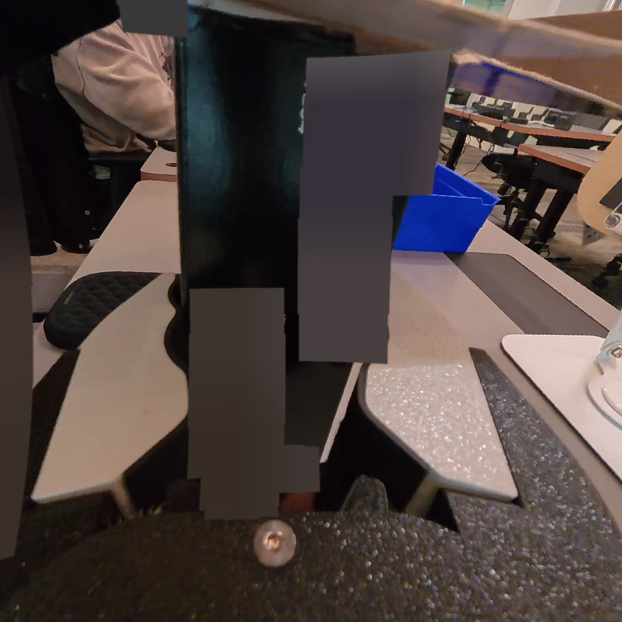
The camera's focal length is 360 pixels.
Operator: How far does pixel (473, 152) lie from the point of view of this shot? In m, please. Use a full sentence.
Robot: Measured from the camera, pixel (473, 152) is 4.385 m away.
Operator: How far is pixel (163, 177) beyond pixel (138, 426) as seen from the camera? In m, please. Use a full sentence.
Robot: From the camera, pixel (163, 177) is more distant than pixel (138, 426) by 0.665 m.
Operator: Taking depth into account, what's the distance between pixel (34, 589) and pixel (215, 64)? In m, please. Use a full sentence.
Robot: The direct distance between pixel (34, 589) and pixel (215, 64) works out to 0.091 m.
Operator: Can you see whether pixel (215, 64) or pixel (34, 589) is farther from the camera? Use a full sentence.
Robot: For pixel (215, 64) versus pixel (34, 589), the deeper object is pixel (215, 64).
